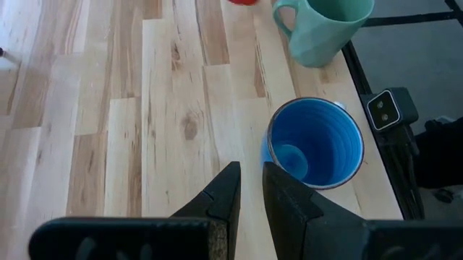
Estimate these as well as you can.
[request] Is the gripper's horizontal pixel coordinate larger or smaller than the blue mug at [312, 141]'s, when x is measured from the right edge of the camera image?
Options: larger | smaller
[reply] larger
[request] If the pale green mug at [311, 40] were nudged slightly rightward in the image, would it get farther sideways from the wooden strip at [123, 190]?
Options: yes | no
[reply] yes
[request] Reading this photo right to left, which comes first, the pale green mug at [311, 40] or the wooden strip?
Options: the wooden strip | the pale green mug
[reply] the pale green mug
